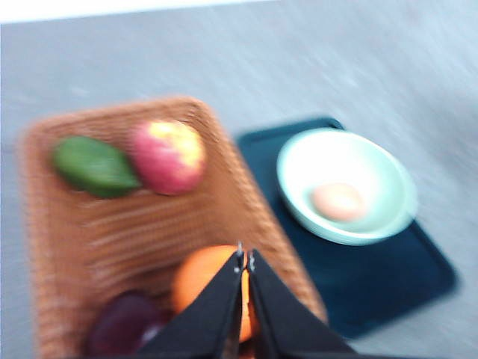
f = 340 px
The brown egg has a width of 6 cm.
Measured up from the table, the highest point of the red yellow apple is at 8 cm.
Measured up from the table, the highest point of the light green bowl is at 6 cm.
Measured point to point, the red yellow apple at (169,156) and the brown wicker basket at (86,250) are 12 cm apart.
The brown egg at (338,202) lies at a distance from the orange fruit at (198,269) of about 19 cm.
